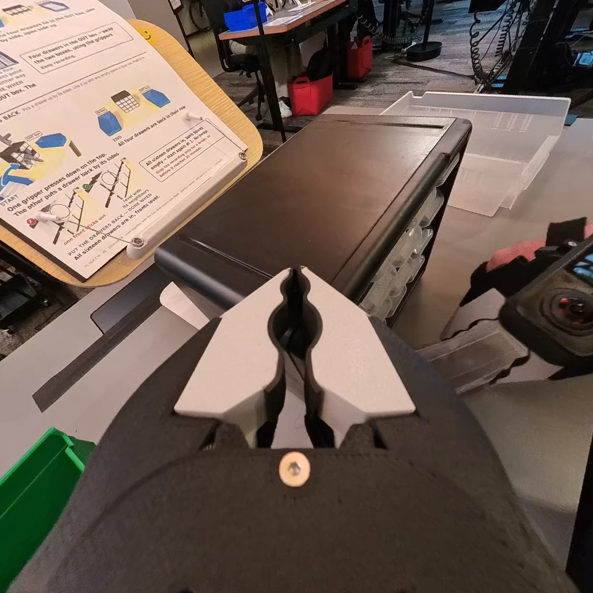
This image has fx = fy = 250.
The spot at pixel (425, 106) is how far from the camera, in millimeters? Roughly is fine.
546 mm
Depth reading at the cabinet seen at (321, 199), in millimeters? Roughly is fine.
194 mm
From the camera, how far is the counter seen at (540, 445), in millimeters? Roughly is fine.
249 mm
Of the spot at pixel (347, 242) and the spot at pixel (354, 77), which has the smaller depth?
the spot at pixel (347, 242)
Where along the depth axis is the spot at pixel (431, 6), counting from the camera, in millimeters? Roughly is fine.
2694 mm
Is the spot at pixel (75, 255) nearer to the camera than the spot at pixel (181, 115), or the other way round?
the spot at pixel (75, 255)
